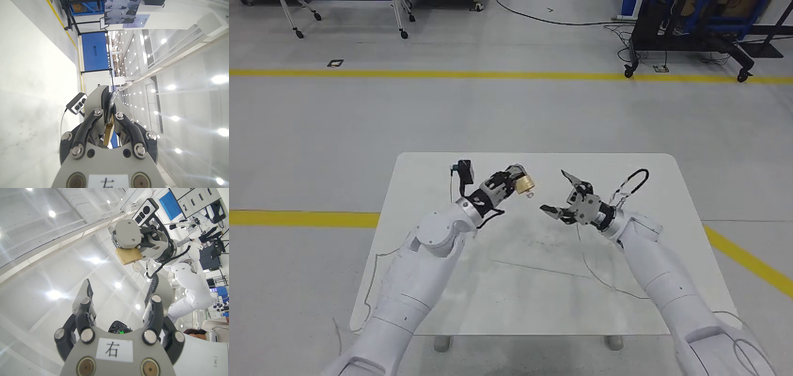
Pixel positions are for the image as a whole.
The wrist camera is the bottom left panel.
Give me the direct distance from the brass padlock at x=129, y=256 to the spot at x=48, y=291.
Around 3.14 meters
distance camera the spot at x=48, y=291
Around 2.46 meters
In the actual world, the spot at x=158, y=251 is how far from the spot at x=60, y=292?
Around 3.16 meters
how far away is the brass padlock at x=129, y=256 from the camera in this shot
Around 0.16 meters
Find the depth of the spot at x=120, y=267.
Around 3.96 meters
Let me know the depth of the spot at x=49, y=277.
Around 2.54 meters
